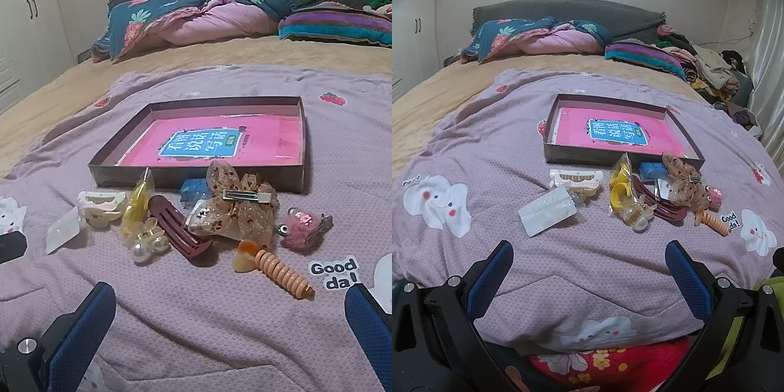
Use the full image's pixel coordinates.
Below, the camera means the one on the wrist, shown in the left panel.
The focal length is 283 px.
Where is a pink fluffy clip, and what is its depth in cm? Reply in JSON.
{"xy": [302, 224], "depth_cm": 26.2}
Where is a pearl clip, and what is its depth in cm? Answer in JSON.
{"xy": [145, 244], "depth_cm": 28.0}
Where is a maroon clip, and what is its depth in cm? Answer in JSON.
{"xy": [180, 230], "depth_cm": 30.2}
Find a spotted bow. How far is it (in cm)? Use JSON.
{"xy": [242, 199], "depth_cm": 27.5}
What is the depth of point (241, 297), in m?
0.240
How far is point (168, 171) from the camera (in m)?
0.346
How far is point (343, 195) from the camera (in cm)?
31.3
